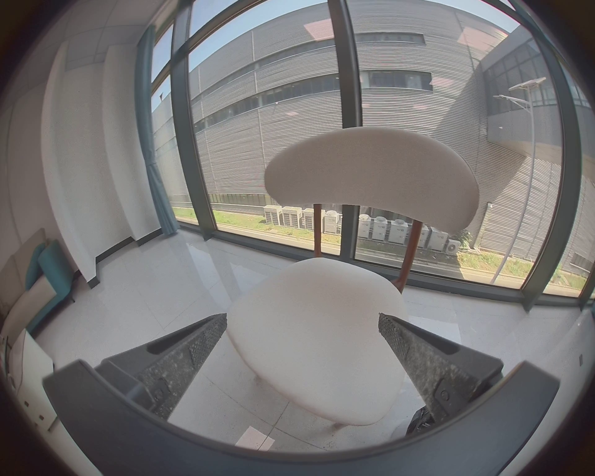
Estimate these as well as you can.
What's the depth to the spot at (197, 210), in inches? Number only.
60.5

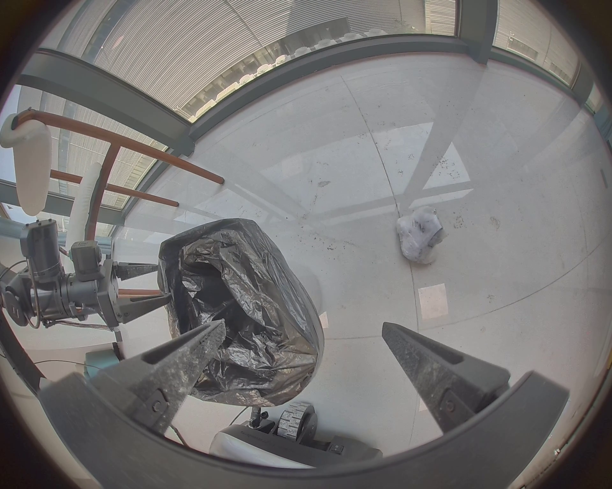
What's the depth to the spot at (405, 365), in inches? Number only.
2.5

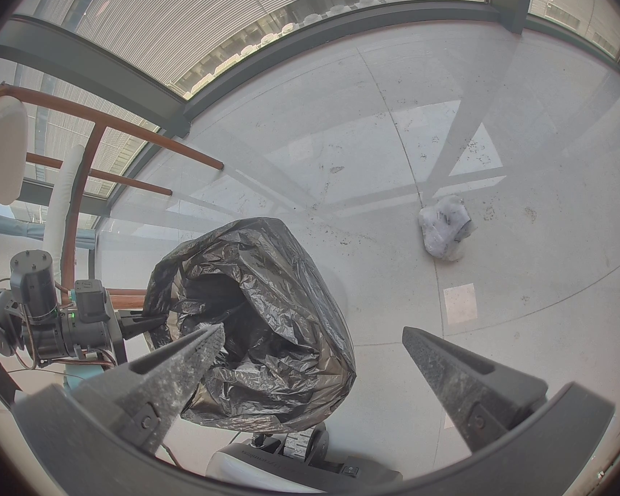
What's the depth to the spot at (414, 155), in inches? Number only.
13.6

